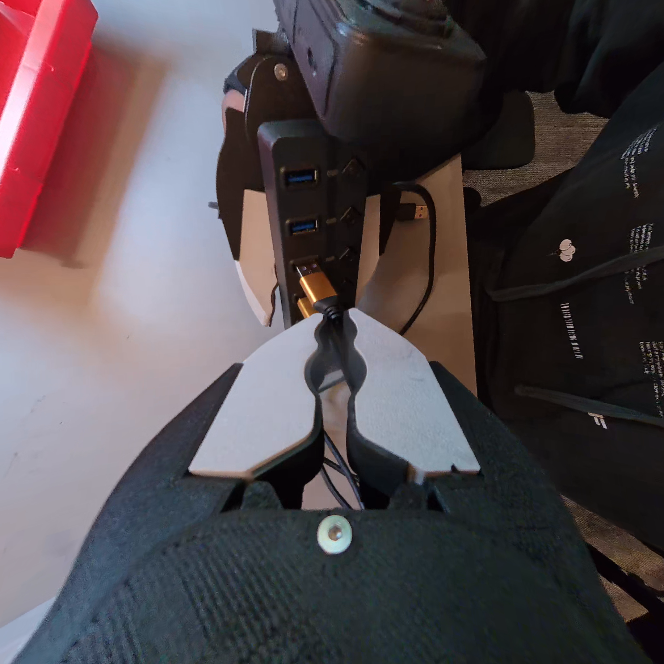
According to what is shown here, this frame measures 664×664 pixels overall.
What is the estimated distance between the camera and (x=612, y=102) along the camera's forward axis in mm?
253

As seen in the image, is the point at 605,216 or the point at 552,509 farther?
the point at 605,216

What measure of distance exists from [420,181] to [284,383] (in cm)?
29.0

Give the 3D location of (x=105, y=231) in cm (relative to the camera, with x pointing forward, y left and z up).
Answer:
(26.4, 20.1, 8.9)

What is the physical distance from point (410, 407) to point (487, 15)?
1.034 feet

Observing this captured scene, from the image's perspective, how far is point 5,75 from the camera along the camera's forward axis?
0.25 metres

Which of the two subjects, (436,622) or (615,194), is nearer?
(436,622)

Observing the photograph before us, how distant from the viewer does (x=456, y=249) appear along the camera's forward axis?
308mm

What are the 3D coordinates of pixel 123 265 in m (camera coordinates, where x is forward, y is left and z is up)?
(0.268, 0.187, 0.060)

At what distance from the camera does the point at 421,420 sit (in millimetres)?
75

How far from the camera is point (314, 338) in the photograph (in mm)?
106

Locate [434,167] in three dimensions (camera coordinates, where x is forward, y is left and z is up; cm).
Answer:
(28.2, -10.0, 15.9)

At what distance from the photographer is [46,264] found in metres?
0.26

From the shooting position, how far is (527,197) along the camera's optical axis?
32.9 centimetres

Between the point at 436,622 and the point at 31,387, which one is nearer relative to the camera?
the point at 436,622

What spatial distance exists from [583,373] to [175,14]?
0.47 meters

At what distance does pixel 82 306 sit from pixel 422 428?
315mm

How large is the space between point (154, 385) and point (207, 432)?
246 millimetres

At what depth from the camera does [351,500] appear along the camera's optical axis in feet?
1.00

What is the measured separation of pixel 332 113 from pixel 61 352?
12.46 inches

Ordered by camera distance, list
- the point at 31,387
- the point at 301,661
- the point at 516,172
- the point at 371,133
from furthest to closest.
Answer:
the point at 516,172 → the point at 31,387 → the point at 371,133 → the point at 301,661

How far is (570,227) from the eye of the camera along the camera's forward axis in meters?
0.24

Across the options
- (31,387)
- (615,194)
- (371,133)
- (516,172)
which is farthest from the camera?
(516,172)
